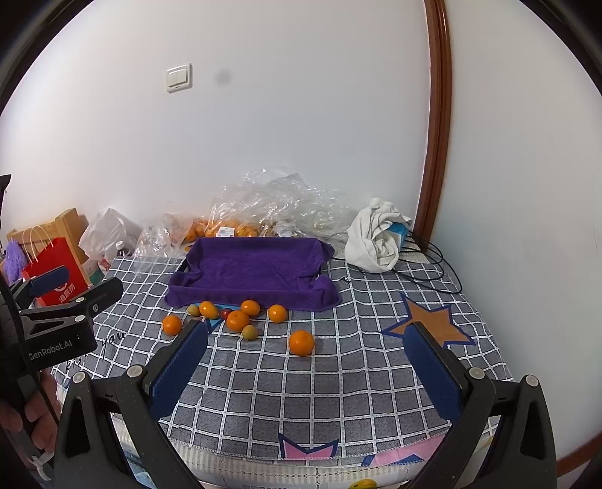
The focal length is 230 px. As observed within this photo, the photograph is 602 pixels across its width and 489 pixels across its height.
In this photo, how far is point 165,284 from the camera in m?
0.484

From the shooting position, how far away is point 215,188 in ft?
2.261

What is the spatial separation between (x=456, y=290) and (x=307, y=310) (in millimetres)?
387

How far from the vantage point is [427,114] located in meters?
0.568

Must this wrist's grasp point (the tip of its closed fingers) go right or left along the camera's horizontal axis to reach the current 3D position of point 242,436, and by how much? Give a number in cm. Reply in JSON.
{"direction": "left", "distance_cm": 8.6}

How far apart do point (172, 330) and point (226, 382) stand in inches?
5.85

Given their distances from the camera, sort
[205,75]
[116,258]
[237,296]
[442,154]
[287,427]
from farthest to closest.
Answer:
[442,154], [116,258], [205,75], [237,296], [287,427]

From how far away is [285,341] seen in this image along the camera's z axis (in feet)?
1.245

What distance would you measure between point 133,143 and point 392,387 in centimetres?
97.9

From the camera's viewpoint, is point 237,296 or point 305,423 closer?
point 305,423

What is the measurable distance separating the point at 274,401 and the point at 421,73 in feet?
2.978

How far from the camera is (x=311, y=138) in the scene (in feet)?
2.045

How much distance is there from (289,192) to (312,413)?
584 millimetres

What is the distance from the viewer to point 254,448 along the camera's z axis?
0.727 feet

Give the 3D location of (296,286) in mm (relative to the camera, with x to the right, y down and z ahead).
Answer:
(-19, 66, 495)

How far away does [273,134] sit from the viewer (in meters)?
0.612

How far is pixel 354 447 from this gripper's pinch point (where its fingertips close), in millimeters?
246

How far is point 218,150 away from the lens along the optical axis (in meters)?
0.625

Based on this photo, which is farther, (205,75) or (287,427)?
(205,75)

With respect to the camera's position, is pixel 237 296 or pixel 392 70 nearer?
pixel 237 296

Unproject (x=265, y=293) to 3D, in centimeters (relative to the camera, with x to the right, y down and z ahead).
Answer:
(-7.6, 7.2, 43.6)

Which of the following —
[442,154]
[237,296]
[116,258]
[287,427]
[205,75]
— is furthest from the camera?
[442,154]

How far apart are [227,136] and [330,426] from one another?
739mm

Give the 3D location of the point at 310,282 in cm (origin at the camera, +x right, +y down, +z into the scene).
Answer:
(1.2, 5.8, 49.7)

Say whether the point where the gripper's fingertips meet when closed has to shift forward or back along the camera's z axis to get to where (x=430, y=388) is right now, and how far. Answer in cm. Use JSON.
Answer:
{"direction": "back", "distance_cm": 5.3}

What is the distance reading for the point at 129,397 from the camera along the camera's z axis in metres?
0.049

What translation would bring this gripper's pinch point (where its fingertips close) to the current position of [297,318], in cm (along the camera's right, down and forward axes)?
(-1.7, 8.2, 29.8)
